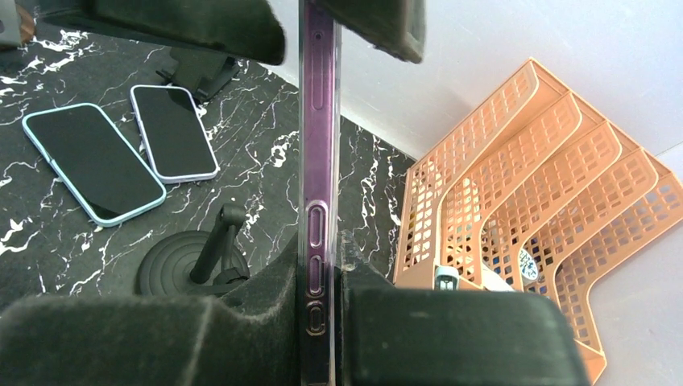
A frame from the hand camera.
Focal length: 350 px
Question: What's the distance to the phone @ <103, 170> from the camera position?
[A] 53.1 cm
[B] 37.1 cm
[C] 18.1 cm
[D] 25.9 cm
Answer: B

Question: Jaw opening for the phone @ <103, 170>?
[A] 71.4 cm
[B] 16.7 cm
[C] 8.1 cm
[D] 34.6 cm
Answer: C

